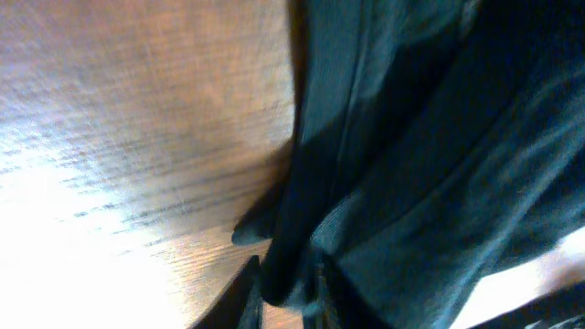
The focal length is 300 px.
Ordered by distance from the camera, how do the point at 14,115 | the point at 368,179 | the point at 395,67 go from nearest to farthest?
the point at 14,115 → the point at 395,67 → the point at 368,179

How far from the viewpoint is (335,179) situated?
0.10m

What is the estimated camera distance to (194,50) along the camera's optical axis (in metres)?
0.07

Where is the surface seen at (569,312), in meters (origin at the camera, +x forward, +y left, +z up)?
(0.386, -0.361, -0.192)

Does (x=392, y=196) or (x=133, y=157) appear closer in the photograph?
(x=133, y=157)

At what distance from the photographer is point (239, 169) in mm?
90

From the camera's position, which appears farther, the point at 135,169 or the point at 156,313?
the point at 156,313

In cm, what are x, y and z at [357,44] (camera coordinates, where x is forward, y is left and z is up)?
(7.4, -1.6, 3.0)

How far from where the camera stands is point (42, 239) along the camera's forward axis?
85 millimetres

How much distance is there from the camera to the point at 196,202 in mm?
94

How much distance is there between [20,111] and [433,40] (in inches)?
3.97

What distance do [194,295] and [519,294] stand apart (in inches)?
14.39

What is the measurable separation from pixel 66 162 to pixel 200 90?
0.124 feet

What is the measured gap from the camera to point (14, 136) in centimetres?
6.5

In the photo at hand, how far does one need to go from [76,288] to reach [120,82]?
0.08 meters

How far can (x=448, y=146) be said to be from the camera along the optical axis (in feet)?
0.35

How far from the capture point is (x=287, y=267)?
0.381 feet

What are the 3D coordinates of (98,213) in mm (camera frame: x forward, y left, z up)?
(85, 56, -14)

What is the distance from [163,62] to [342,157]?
5.8 cm

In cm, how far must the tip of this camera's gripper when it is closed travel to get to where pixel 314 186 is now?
2.8

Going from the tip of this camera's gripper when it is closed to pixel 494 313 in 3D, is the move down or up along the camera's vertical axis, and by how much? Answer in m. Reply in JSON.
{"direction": "down", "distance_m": 0.143}

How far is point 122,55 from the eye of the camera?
6.2cm

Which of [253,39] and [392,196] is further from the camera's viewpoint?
[392,196]

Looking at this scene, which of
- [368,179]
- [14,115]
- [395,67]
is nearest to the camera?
[14,115]

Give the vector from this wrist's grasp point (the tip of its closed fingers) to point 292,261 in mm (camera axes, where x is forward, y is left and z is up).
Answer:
(20, 0, -4)

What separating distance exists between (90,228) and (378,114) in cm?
9.3

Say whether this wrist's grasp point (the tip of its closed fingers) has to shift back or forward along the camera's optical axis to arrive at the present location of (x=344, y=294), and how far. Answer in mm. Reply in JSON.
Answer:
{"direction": "back", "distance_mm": 28}
